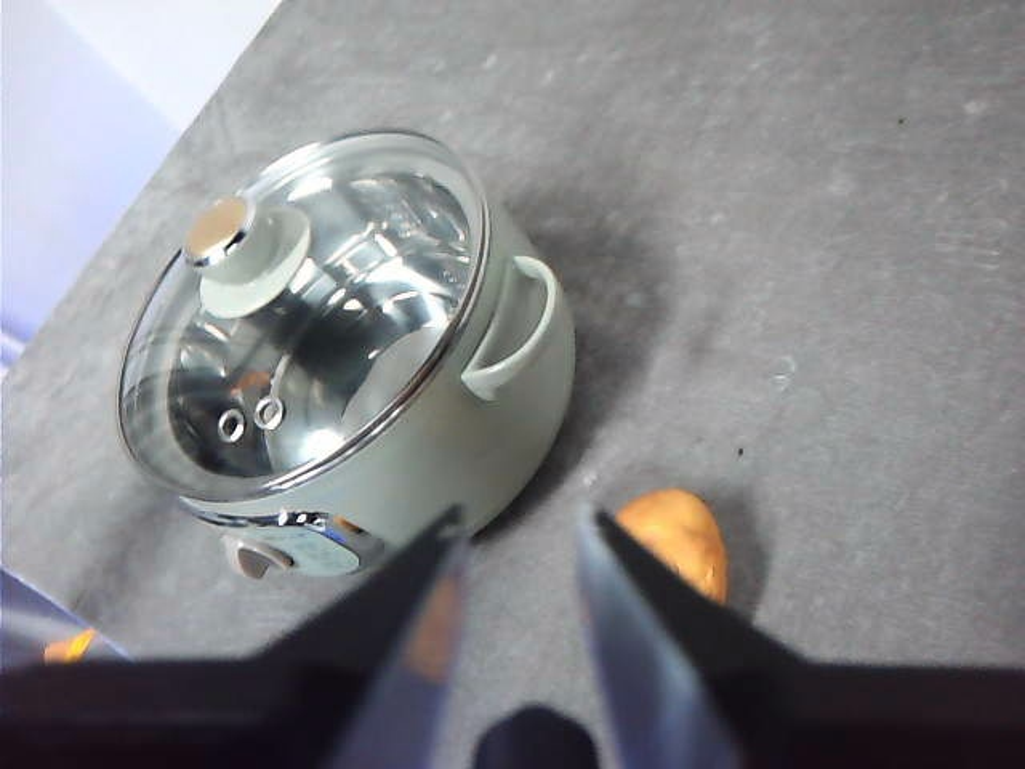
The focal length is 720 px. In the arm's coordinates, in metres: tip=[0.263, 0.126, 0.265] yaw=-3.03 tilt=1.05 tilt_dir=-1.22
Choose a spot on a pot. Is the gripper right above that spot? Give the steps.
Pot: at (346, 369)
Spot straight below the gripper: (734, 755)
Gap right in the picture ≈ -0.224 m
Gap up in the picture ≈ 0.253 m
Picture right, in the arm's axes = (cos(yaw), sin(yaw)) = (cos(-3.03), sin(-3.03)) = (-0.994, -0.111)
Picture up, in the arm's axes = (-sin(yaw), cos(yaw)) = (0.111, -0.994)
Move = gap right × picture right + gap up × picture up = -0.224 × (-0.994, -0.111) + 0.253 × (0.111, -0.994) = (0.251, -0.227) m
Goal = tip + move = (0.263, 0.126) + (0.251, -0.227) = (0.514, -0.101) m
Length of the move = √(0.251² + (-0.227)²) = 0.338 m
Lined up (within 0.02 m)? 0.338 ≥ 0.02, so no
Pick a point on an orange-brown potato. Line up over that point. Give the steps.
Orange-brown potato: at (670, 521)
Spot straight below the gripper: (734, 755)
Gap right in the picture ≈ -0.006 m
Gap up in the picture ≈ 0.088 m
Picture right, in the arm's axes = (cos(yaw), sin(yaw)) = (cos(-3.03), sin(-3.03)) = (-0.994, -0.111)
Picture up, in the arm's axes = (-sin(yaw), cos(yaw)) = (0.111, -0.994)
Move = gap right × picture right + gap up × picture up = -0.006 × (-0.994, -0.111) + 0.088 × (0.111, -0.994) = (0.016, -0.087) m
Goal = tip + move = (0.263, 0.126) + (0.016, -0.087) = (0.279, 0.039) m
Length of the move = √(0.016² + (-0.087)²) = 0.088 m
Already lined up (within 0.02 m)? 0.088 ≥ 0.02, so no
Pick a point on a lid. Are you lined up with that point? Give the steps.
Lid: at (311, 300)
Spot straight below the gripper: (734, 755)
Gap right in the picture ≈ -0.226 m
Gap up in the picture ≈ 0.278 m
Picture right, in the arm's axes = (cos(yaw), sin(yaw)) = (cos(-3.03), sin(-3.03)) = (-0.994, -0.111)
Picture up, in the arm's axes = (-sin(yaw), cos(yaw)) = (0.111, -0.994)
Move = gap right × picture right + gap up × picture up = -0.226 × (-0.994, -0.111) + 0.278 × (0.111, -0.994) = (0.256, -0.251) m
Goal = tip + move = (0.263, 0.126) + (0.256, -0.251) = (0.519, -0.125) m
Length of the move = √(0.256² + (-0.251)²) = 0.359 m
Lined up (within 0.02 m)? 0.359 ≥ 0.02, so no
